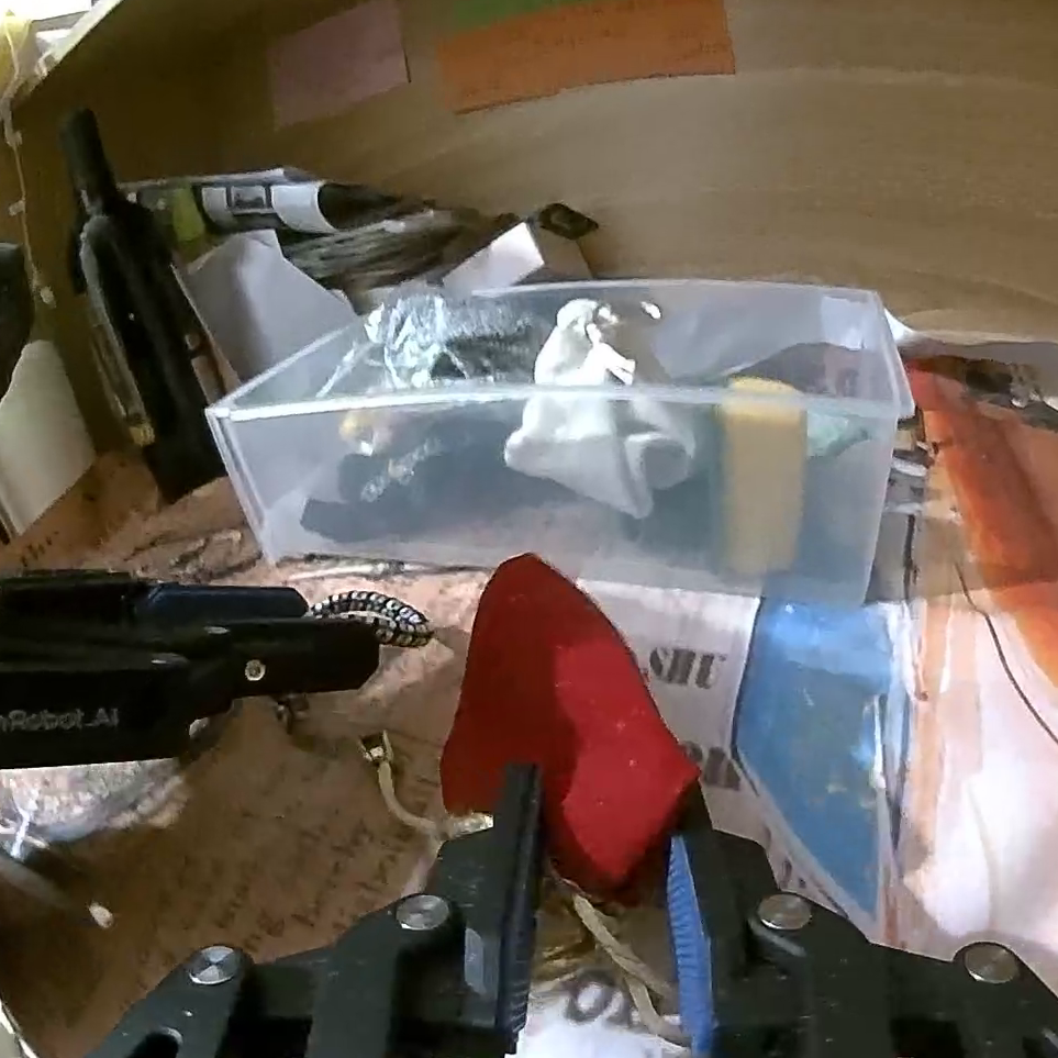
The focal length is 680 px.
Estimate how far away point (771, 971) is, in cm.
7.2
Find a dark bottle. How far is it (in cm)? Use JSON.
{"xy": [119, 332], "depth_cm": 31.8}
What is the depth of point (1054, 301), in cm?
31.1
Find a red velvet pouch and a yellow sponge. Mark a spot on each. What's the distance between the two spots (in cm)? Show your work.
Red velvet pouch: pixel (569, 727), depth ≈ 12.1 cm
Yellow sponge: pixel (761, 486), depth ≈ 19.3 cm
Gap across the image ≈ 7.9 cm
Depth gap = 19.3 - 12.1 = 7.2 cm
Distance = sqrt(gap across the image^2 + depth gap^2) = sqrt(7.9^2 + 7.2^2) = 10.7 cm
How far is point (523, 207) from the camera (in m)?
0.415
